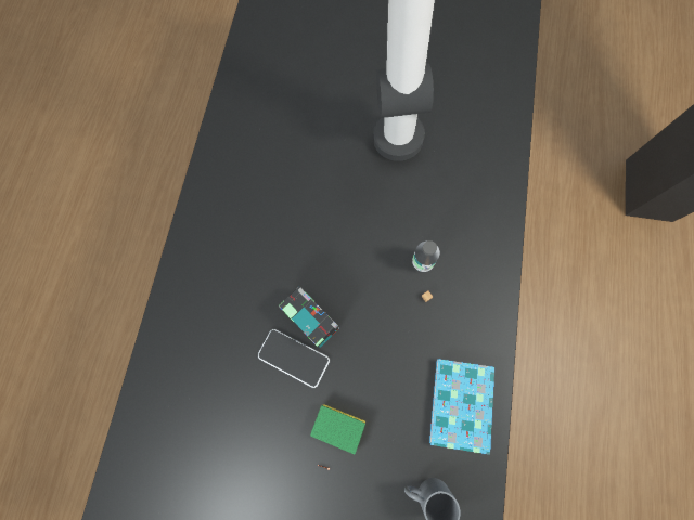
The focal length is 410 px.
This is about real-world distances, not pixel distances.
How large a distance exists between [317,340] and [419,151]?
555 millimetres

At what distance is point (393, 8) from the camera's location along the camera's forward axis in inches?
27.31

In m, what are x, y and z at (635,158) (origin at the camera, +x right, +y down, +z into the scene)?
(1.215, -0.426, 1.715)

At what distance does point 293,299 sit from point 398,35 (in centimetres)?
56.4

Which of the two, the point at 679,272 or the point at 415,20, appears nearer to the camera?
the point at 415,20

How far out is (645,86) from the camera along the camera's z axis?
6.193 feet

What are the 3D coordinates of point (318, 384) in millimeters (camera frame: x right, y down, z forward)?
(-66, 283, 930)

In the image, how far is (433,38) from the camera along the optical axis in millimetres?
1161

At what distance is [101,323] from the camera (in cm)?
174.2

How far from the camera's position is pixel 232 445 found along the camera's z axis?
0.909m

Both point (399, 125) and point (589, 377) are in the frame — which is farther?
point (589, 377)

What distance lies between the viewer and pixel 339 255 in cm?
101.0

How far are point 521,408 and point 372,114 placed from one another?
1222mm

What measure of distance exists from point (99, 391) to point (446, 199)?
62.01 inches

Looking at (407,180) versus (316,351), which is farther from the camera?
(407,180)

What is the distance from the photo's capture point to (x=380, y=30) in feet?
3.867

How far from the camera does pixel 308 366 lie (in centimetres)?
93.6
